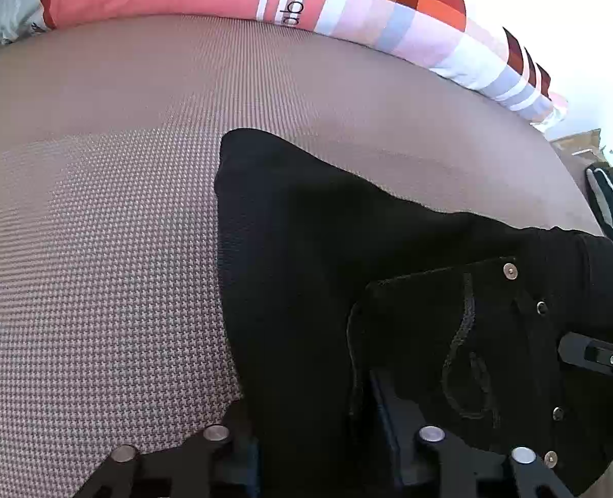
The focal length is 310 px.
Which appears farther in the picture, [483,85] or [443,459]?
[483,85]

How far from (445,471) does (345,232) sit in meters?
0.100

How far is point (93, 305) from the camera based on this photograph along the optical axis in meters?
0.119

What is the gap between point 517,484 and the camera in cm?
4.6

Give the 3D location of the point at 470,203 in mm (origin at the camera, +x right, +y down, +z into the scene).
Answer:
(142, -44, 247)

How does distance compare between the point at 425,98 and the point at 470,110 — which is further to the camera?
the point at 470,110

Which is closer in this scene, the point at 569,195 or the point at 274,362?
the point at 274,362

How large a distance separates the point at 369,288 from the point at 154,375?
10.0cm

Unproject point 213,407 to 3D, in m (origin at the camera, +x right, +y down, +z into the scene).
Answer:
(-0.040, 0.064, 0.114)

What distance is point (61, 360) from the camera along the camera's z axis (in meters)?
0.101

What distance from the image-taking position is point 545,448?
0.343 feet

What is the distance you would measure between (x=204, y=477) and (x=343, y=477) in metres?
0.055

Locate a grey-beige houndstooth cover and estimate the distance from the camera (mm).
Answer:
(65, 252), 126 mm

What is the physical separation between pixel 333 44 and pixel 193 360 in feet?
1.278

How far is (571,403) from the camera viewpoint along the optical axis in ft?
0.389

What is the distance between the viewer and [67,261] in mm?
124

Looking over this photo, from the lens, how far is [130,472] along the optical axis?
0.184 ft

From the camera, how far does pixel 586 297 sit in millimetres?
144
